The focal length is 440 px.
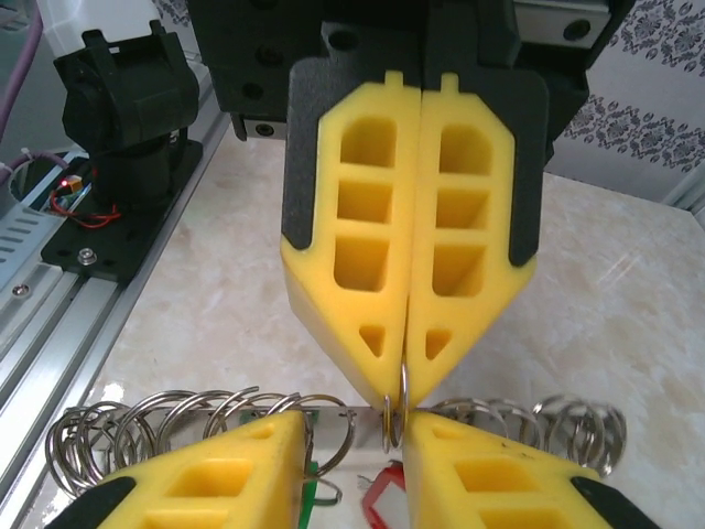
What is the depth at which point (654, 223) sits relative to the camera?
2.072 ft

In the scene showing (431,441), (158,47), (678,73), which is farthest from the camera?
(678,73)

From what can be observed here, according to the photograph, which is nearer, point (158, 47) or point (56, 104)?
point (158, 47)

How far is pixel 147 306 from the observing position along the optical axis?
338 millimetres

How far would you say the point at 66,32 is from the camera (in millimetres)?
279

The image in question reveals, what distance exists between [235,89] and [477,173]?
6.8 centimetres

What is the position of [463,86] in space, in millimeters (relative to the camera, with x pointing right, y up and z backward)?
(22, 37, -87)

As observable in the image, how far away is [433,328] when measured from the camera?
0.276 feet

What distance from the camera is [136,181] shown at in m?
0.361

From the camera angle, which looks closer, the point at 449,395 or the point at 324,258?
the point at 324,258

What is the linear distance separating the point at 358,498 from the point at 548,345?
24.0 centimetres

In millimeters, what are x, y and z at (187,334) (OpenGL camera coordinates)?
(-126, -50, -331)

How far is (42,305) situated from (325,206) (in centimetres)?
32.5

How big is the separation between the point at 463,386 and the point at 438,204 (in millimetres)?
304

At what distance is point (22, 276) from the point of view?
0.327 metres

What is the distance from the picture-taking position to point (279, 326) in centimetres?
35.6

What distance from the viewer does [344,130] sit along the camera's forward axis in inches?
3.32
